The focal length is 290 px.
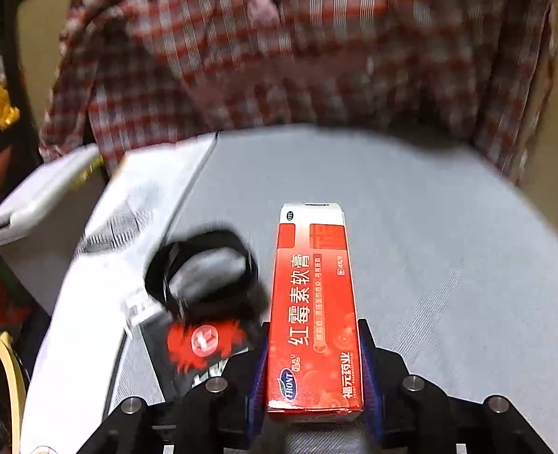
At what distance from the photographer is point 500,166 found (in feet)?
0.91

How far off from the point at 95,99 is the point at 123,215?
311 mm

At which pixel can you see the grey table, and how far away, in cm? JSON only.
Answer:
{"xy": [479, 282], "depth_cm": 16.6}

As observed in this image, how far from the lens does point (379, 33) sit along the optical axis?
271mm

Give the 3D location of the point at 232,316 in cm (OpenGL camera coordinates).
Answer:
(-2.8, -5.1, -16.1)

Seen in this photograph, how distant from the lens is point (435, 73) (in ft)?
0.86

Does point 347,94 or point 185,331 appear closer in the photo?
point 185,331

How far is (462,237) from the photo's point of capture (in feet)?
0.67

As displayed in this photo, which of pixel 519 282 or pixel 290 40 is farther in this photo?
pixel 290 40

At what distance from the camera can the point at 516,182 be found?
0.25m

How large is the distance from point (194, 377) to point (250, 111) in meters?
0.39

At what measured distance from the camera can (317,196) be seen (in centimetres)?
26.8

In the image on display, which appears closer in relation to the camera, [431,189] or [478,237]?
[478,237]

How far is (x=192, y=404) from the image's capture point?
0.06 metres

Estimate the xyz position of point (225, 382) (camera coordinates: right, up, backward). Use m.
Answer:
(-0.016, -0.044, -0.073)

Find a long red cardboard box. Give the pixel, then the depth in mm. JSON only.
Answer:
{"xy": [314, 310], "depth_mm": 106}

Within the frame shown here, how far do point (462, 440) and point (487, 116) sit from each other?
0.38m

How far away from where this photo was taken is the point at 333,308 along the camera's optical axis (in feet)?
0.35

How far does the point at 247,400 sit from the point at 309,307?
47 millimetres
